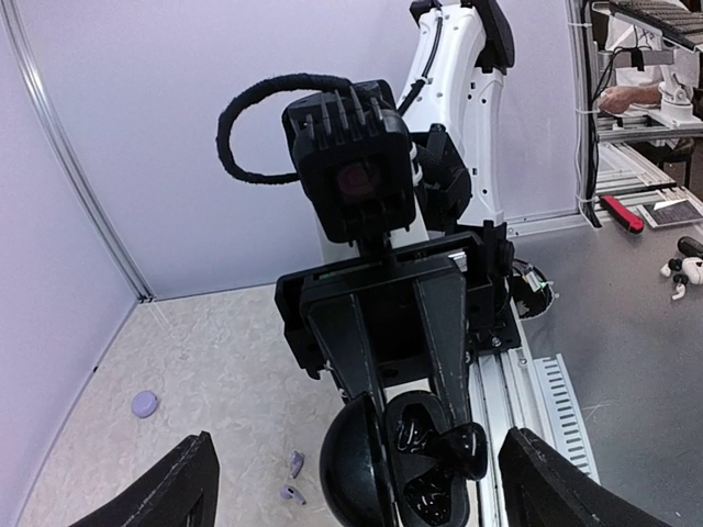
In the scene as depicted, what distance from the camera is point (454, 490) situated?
0.311ft

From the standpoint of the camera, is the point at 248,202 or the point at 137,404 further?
the point at 248,202

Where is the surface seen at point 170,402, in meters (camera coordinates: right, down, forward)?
(-0.293, 0.222, 0.551)

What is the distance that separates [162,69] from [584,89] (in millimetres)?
734

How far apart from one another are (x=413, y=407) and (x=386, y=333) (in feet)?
0.191

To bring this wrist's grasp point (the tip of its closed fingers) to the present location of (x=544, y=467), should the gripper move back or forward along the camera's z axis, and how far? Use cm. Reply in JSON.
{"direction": "back", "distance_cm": 2.2}

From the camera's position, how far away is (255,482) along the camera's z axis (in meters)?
0.411

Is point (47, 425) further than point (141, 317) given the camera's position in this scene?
No

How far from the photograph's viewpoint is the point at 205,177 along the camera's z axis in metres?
0.703

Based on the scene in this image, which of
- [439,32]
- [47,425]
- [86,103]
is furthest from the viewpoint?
[86,103]

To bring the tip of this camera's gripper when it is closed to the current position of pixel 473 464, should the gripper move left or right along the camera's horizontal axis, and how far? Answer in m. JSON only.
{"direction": "right", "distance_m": 0.031}

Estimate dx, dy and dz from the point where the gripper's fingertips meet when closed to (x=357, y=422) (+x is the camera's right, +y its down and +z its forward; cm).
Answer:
(0.0, -0.8, 0.6)

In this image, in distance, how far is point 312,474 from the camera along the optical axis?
1.334 ft

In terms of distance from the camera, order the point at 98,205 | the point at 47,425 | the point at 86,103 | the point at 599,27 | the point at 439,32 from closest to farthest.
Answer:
1. the point at 439,32
2. the point at 599,27
3. the point at 47,425
4. the point at 86,103
5. the point at 98,205

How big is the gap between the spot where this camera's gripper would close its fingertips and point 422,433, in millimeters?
24

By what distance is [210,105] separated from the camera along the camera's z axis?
0.619 meters

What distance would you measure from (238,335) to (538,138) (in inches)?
24.76

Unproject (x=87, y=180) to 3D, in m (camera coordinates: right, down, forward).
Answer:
(-0.598, -0.188, 0.719)

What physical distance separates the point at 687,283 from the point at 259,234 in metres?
0.785

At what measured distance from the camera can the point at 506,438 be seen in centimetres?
9.4

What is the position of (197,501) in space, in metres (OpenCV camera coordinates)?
(-0.040, 0.061, 0.082)

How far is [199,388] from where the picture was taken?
56.3 cm

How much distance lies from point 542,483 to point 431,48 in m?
0.362

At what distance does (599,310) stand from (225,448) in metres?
0.554

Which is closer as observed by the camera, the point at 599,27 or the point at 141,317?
the point at 599,27

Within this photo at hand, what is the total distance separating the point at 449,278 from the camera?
15.3 centimetres

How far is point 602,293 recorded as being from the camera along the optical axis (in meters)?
0.498
